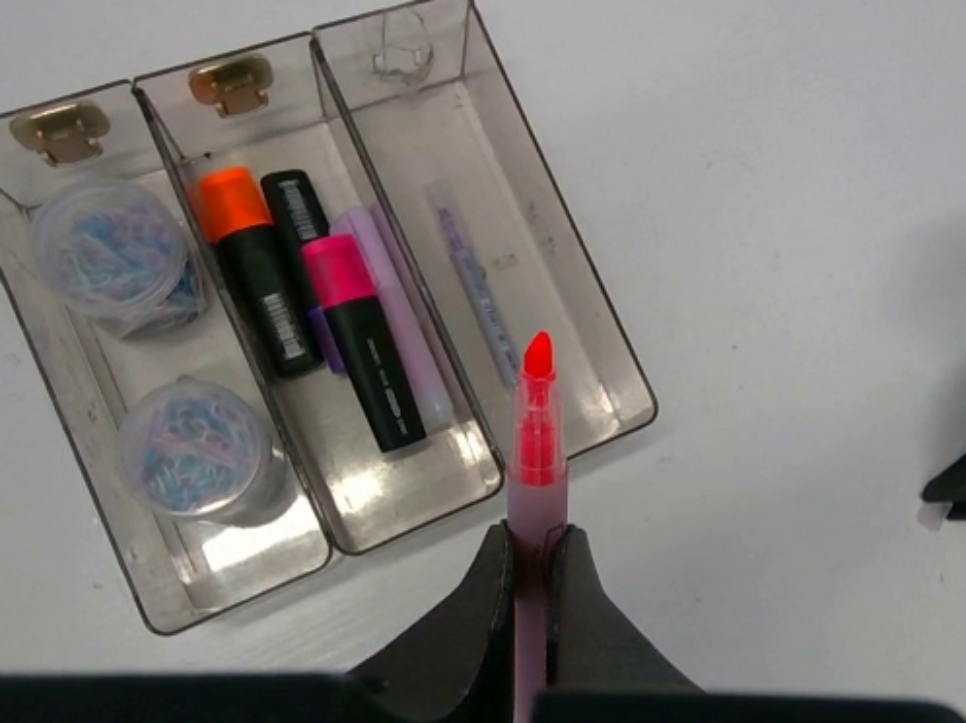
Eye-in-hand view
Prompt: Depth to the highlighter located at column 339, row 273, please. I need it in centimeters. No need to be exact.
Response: 36 centimeters

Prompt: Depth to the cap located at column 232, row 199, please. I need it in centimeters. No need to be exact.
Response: 37 centimeters

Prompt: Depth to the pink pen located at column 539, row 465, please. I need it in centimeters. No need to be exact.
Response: 13 centimeters

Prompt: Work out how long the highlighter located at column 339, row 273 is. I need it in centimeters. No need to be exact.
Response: 10 centimeters

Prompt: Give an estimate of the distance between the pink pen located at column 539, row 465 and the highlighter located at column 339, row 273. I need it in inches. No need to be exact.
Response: 11 inches

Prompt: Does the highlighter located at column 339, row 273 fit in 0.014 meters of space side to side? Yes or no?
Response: no

